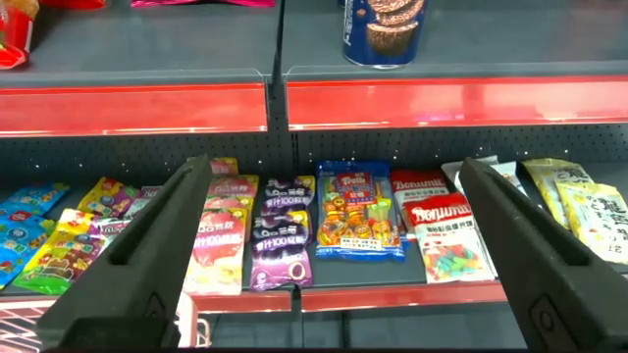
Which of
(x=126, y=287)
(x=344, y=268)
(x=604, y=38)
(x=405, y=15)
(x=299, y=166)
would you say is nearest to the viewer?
(x=126, y=287)

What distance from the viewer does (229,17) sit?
0.351 meters

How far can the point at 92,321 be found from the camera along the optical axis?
0.064 meters

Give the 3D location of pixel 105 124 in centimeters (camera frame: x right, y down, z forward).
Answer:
(-17.5, -5.1, 26.2)

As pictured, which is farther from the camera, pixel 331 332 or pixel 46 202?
pixel 331 332

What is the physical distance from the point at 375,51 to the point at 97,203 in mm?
688

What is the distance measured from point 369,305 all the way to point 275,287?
175mm

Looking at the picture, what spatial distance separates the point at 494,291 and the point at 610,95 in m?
0.431

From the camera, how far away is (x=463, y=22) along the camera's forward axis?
321 mm

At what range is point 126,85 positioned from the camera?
0.831ft

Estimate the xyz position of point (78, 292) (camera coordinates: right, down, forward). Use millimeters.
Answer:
(-52, 24, 69)

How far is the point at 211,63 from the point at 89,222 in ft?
1.845

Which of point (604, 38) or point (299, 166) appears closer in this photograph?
point (604, 38)

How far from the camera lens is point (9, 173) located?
2.312ft

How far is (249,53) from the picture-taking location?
283mm

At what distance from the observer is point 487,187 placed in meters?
0.111

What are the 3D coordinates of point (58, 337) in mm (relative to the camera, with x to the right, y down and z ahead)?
(-50, 29, 61)

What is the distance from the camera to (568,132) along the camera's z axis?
71.5 cm

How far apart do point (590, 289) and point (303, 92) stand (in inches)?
8.53

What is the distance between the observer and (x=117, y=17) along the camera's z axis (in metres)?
0.358

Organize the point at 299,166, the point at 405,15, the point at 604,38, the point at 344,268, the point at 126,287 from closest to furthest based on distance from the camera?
the point at 126,287 → the point at 405,15 → the point at 604,38 → the point at 344,268 → the point at 299,166

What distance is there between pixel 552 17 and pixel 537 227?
1.172ft

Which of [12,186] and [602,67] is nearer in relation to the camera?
[602,67]
